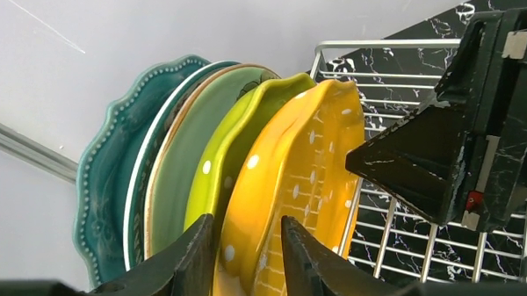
Along the line the hand is pointing, how far ahead of the fingertips does the dish rack at [494, 264] lie (centimetres)?
around 10.8 cm
tool tip to the teal scalloped plate at [106, 166], distance please
Measure in centimetres.
around 10.6 cm
Is the dish rack at [494, 264] to the gripper's left or to its right?
right
